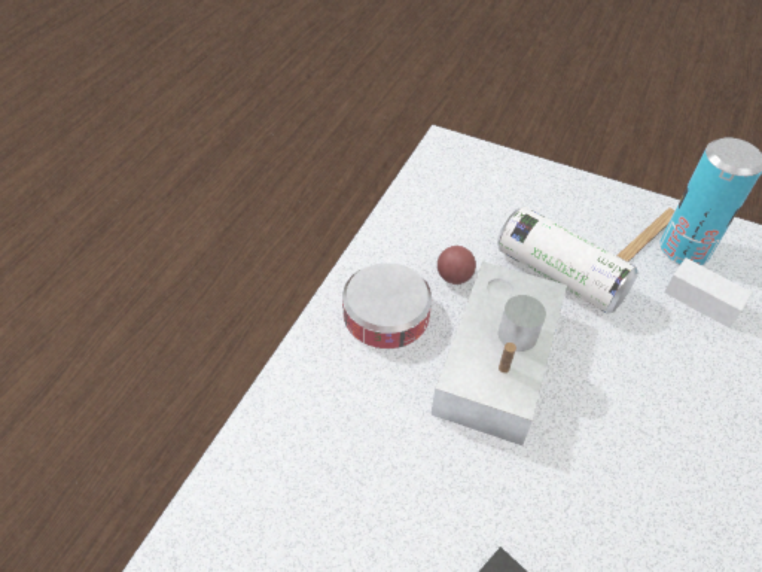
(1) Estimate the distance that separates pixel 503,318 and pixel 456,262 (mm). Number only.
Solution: 105
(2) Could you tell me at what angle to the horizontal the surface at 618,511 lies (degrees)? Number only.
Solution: 0
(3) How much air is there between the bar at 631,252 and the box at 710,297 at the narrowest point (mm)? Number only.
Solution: 45
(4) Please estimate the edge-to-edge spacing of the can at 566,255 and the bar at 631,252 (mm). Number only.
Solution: 38
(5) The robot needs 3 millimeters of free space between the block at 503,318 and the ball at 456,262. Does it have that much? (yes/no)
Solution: yes
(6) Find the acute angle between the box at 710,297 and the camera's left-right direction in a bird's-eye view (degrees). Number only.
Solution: 40
